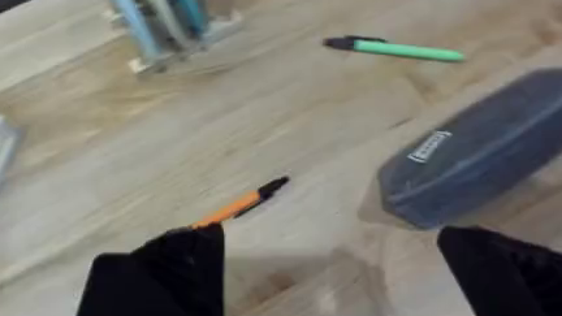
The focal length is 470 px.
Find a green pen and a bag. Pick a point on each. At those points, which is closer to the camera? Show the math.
Green pen: at (398, 50), depth: about 49.7 cm
Bag: at (502, 144), depth: about 37.9 cm
Depths: 37.9 < 49.7
Closer: bag
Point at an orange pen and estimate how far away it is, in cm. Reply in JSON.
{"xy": [242, 204], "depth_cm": 46.4}
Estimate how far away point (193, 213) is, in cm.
46.8
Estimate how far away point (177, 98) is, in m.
0.496
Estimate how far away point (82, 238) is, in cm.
46.5
